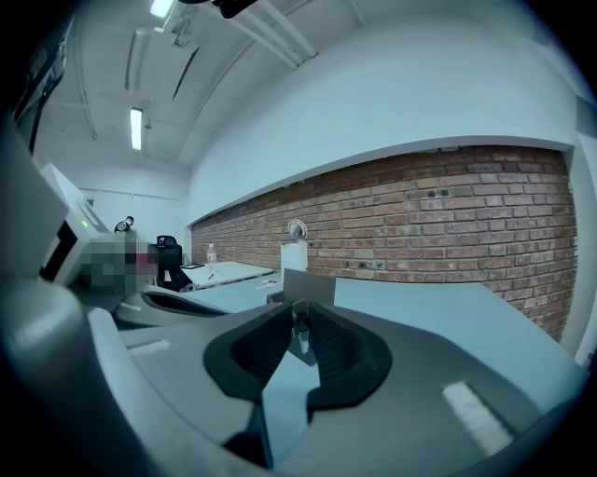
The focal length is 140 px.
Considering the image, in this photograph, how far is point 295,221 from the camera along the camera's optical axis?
0.796 metres

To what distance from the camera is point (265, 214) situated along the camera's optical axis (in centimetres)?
121.0

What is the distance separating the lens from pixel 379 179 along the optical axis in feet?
2.184

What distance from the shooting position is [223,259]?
174.4 centimetres

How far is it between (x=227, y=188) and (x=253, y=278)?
3.620ft

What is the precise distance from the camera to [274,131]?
999 millimetres

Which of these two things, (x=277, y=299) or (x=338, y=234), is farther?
(x=338, y=234)

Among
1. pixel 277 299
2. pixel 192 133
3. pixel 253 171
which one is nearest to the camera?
pixel 277 299

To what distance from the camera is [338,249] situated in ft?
2.628

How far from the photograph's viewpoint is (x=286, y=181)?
3.120ft

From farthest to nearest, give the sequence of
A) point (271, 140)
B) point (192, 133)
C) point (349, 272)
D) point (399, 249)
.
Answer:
point (192, 133) > point (271, 140) > point (349, 272) > point (399, 249)

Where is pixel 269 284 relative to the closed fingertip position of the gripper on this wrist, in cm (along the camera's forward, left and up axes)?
(59.3, 15.5, -19.8)

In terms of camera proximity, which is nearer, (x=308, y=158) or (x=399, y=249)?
(x=399, y=249)

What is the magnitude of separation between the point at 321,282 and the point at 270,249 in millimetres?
932

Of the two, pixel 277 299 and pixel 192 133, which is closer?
pixel 277 299

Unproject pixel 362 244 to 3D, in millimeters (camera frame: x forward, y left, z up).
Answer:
(718, -332, -45)

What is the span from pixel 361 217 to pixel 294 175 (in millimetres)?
490

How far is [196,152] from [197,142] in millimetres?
400

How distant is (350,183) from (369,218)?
0.239 m

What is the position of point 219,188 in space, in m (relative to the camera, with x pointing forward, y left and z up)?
(1.605, 1.029, 0.608)

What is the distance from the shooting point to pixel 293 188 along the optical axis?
1.024m

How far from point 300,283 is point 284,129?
1.126 metres

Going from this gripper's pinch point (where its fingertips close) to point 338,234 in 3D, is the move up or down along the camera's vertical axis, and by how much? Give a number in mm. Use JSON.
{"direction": "up", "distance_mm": 64}

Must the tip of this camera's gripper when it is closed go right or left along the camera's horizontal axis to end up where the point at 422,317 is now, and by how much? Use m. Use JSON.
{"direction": "right", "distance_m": 0.347}

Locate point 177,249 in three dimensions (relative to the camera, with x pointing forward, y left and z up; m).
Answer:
(1.469, 1.573, -0.167)

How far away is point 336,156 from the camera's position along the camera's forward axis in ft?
2.244

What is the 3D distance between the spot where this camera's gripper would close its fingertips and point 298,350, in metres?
0.205
